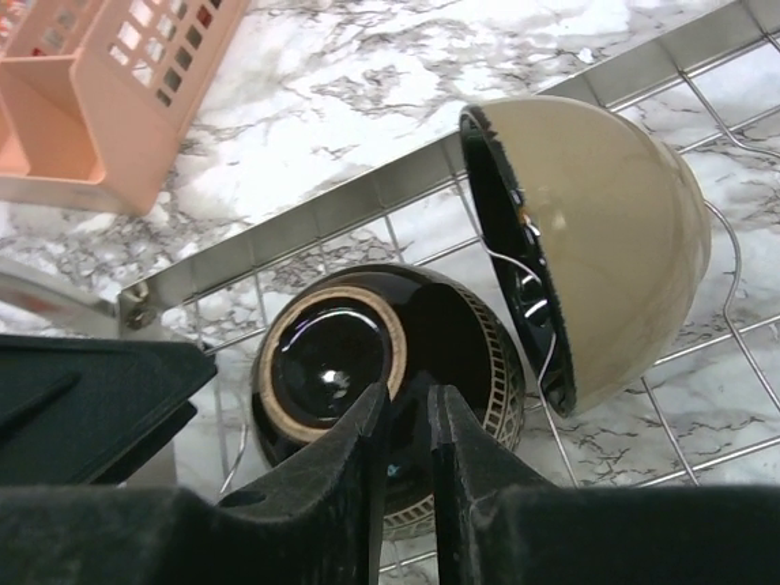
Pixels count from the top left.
Only counting the approach direction, the cream bowl located at (622, 218) is forward of the fingertip plane by 3.5 cm.
The side of the gripper that the cream bowl located at (622, 218) is on is the right.
Measured at the fingertips, my distance to the dark brown bowl located at (336, 368) is 4.1 cm.
